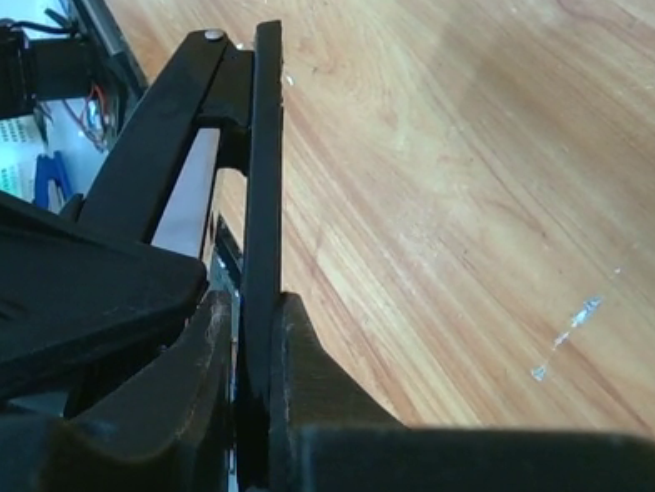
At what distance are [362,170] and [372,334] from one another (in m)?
0.079

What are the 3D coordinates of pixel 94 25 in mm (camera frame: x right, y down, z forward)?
(-242, -228, 649)

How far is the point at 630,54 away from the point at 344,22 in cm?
13.8

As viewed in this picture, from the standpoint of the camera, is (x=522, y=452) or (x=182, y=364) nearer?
(x=522, y=452)

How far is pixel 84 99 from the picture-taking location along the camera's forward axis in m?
0.681

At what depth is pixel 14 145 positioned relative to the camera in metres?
1.015

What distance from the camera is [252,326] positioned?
130 mm

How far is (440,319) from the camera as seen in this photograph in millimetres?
266

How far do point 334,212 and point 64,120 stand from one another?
68.8 centimetres

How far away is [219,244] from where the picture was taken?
1.540 ft

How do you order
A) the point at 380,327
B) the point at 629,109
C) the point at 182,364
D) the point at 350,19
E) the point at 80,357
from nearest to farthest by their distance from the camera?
the point at 182,364
the point at 80,357
the point at 629,109
the point at 350,19
the point at 380,327

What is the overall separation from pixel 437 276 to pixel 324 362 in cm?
16.7

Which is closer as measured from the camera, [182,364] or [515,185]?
[182,364]

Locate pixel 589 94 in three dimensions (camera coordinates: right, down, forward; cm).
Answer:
(7.5, -4.4, 18.9)

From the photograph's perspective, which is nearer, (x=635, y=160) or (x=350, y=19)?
(x=635, y=160)

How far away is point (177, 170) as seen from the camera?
163 mm

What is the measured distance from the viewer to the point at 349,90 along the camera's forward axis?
0.290 meters

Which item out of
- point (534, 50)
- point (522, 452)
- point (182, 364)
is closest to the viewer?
point (522, 452)

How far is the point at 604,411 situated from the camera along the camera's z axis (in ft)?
0.680

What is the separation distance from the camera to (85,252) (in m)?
0.135

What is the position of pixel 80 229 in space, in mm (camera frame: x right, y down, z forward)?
(-53, -4, 137)

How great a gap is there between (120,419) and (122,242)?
66mm

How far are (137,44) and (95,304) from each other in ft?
1.543
